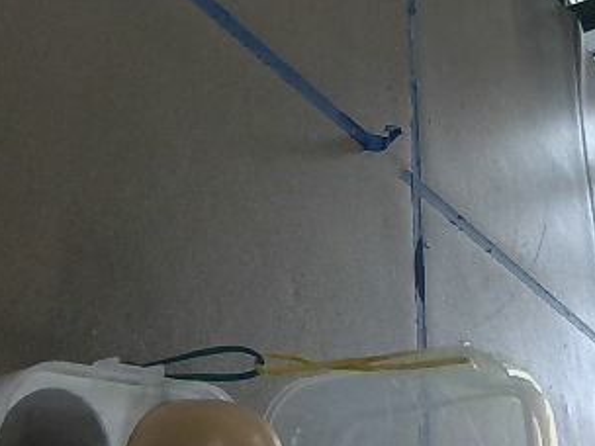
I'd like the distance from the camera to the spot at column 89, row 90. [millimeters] About 333 millimeters from the camera.
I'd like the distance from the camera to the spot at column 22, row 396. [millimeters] About 240 millimeters from the camera.
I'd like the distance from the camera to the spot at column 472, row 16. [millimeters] About 726 millimeters from the camera.
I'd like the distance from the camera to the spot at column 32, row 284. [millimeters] About 293 millimeters from the camera.
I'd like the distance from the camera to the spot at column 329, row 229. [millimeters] About 457 millimeters from the camera.
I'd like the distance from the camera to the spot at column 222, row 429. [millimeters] About 267 millimeters from the camera.
